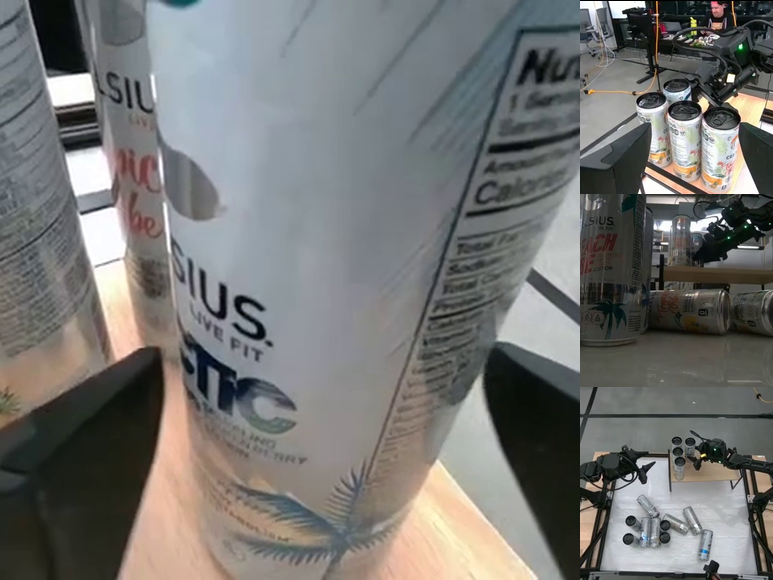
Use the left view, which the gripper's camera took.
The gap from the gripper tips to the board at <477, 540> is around 3.1 inches.
